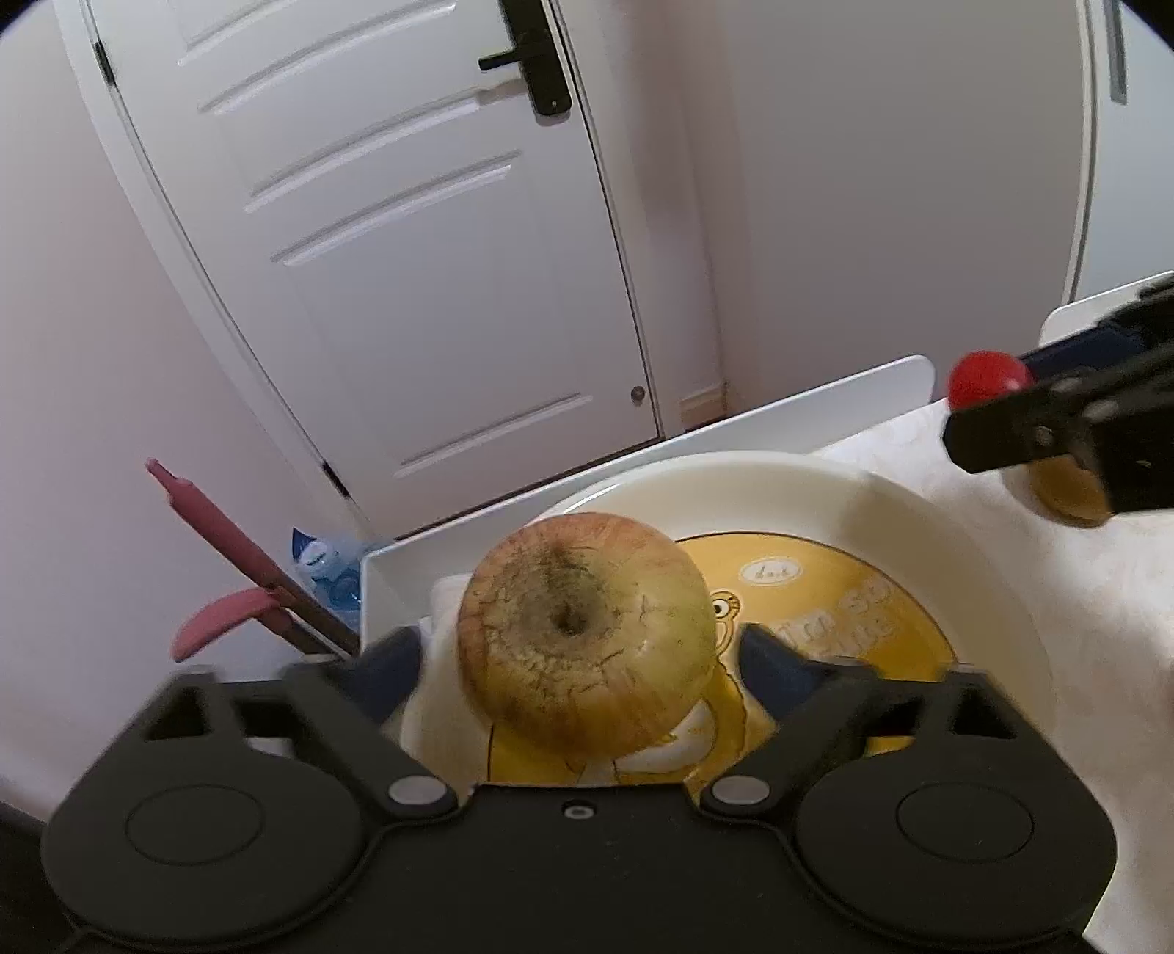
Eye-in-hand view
(1) Work out how far the white dish is from the camera's viewpoint. Roughly is fine.
Solution: 0.18 m
(2) How far does the camera sit from the apple at [585, 621]? Roughly is fine.
Solution: 0.13 m
(3) teleop here, will the apple at [585, 621] fit between the pads at 0.1 m open?
Solution: yes
